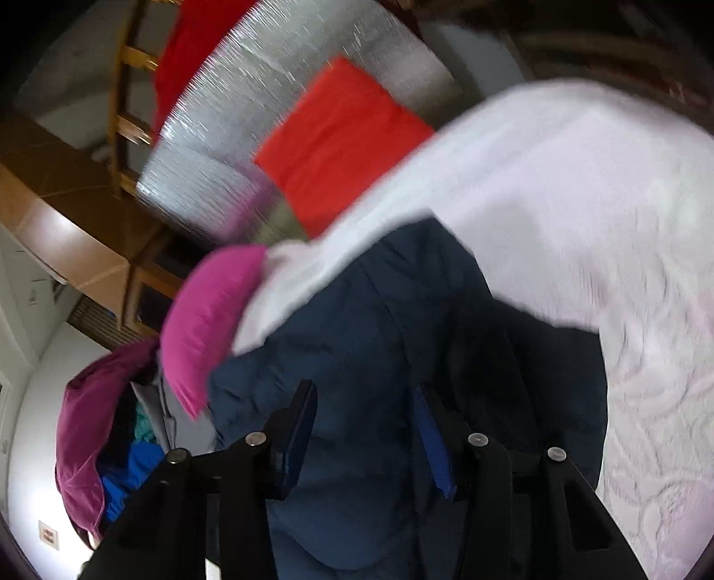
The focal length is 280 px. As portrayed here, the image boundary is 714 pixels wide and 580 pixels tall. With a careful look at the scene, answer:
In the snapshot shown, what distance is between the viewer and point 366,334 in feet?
0.67

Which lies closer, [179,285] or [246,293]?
[246,293]

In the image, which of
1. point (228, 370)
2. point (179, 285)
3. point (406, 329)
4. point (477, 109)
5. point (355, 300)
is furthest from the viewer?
point (179, 285)

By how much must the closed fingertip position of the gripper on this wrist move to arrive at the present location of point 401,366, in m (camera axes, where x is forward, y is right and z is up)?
(0.054, 0.026, 0.001)

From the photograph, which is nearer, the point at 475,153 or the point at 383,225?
the point at 475,153

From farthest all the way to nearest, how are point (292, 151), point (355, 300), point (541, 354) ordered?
point (292, 151)
point (355, 300)
point (541, 354)

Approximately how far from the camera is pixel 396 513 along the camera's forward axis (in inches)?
5.09

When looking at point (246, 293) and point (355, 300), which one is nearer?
point (355, 300)

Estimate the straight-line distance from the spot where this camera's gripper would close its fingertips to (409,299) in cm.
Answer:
8.6

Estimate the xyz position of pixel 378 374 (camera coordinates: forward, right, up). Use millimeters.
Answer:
(189, 12, -42)

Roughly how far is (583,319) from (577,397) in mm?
58

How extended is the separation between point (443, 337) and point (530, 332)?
5.7 cm

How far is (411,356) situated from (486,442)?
10.8 centimetres

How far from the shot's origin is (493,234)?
0.23 meters

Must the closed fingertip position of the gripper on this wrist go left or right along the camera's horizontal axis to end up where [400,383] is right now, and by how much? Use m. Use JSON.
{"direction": "right", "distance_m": 0.025}

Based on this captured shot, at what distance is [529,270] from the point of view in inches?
7.23

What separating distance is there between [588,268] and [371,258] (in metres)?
0.18

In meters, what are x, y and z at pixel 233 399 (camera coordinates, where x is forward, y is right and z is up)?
(0.277, -0.146, -0.097)

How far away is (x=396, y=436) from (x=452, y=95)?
82.5 centimetres

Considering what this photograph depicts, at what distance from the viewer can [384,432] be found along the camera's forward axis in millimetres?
162

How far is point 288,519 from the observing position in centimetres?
16.0

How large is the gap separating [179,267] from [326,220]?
24.53 inches

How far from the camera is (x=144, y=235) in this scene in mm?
742

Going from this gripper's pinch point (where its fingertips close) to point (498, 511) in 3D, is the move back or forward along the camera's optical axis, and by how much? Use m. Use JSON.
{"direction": "back", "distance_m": 0.082}

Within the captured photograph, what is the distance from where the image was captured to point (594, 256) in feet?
0.47

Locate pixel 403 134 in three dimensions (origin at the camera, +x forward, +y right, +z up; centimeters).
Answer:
(48.9, 8.8, 38.4)

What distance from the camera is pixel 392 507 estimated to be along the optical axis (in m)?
0.13
